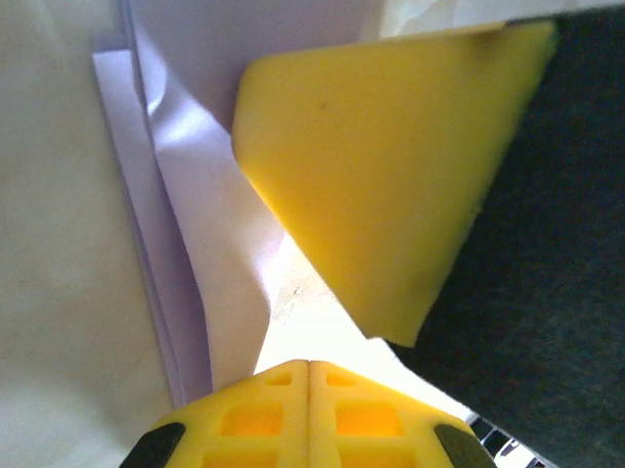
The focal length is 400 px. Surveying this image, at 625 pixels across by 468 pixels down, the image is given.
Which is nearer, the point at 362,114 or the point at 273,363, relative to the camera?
the point at 362,114

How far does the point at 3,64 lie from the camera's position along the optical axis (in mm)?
43

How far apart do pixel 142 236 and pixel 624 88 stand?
0.196 feet

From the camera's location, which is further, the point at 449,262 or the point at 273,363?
the point at 273,363

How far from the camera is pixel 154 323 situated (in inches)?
2.76

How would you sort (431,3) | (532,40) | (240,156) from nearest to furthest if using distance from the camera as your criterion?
(532,40) < (240,156) < (431,3)

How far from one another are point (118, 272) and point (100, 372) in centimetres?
1.9

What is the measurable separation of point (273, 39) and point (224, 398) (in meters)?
0.062

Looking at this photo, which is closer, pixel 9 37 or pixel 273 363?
pixel 9 37

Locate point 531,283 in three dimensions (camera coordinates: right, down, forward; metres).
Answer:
(0.020, 0.004, 0.036)

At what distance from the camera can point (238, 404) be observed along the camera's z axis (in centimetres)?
7.2

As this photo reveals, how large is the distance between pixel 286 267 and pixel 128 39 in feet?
0.168

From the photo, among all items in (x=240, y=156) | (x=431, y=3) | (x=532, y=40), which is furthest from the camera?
(x=431, y=3)

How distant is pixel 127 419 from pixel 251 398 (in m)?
0.025

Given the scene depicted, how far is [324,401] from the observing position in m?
0.072

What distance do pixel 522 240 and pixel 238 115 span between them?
4.1 cm

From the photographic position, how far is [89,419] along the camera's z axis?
2.75 inches

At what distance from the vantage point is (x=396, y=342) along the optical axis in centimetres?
4.4

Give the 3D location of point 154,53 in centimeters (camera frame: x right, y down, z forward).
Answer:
(-2.1, -2.4, 5.2)

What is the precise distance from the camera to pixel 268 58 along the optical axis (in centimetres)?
5.3

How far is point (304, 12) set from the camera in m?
0.063

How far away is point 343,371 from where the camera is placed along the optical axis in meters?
0.084

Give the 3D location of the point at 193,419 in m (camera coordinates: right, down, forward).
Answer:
(-0.020, 0.031, 0.066)
